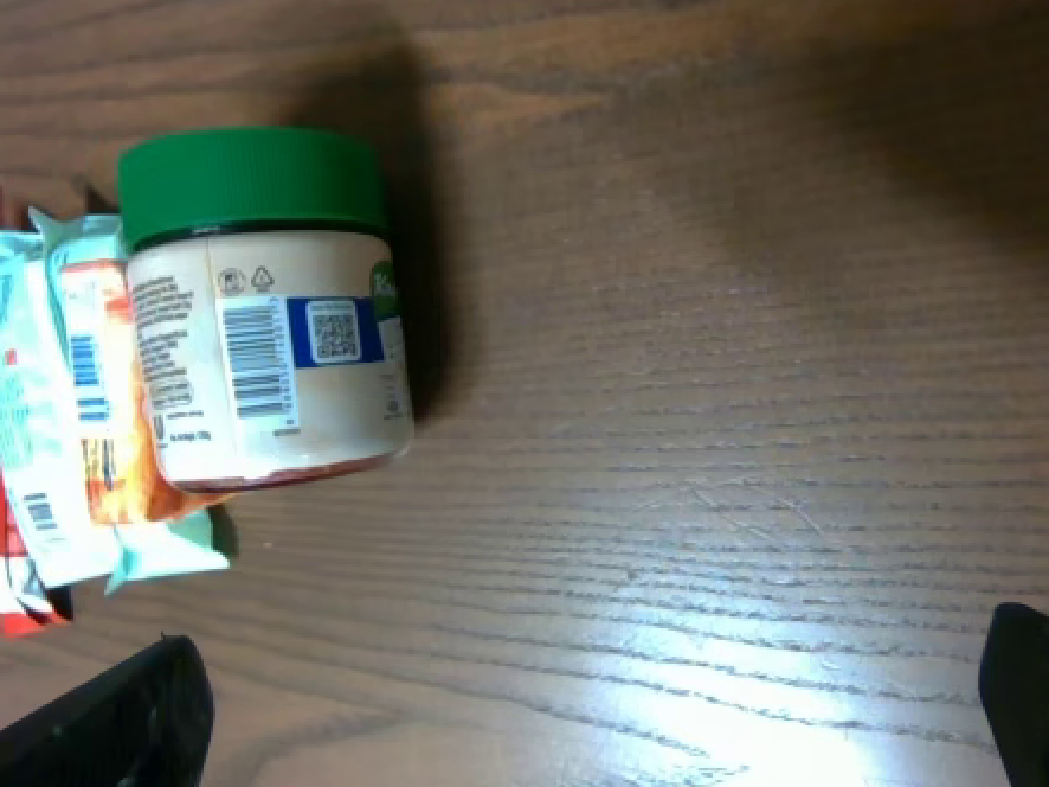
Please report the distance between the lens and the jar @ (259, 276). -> It's about 180 millimetres away.
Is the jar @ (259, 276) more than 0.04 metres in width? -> Yep.
